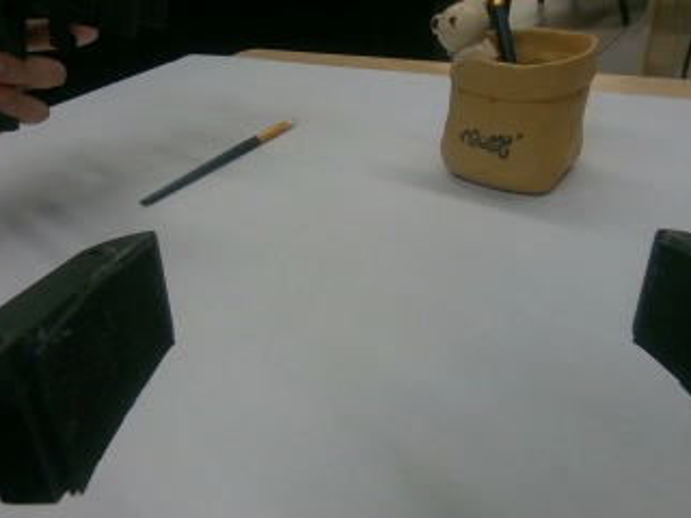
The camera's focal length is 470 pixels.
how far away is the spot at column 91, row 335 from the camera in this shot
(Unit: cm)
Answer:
6.6 cm
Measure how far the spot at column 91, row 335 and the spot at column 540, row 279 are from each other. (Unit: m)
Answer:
0.195 m
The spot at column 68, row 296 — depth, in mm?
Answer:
64 mm
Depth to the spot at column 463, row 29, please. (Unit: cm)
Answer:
24.4 cm
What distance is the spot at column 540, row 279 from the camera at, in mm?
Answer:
215 mm
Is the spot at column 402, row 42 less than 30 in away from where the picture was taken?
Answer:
no
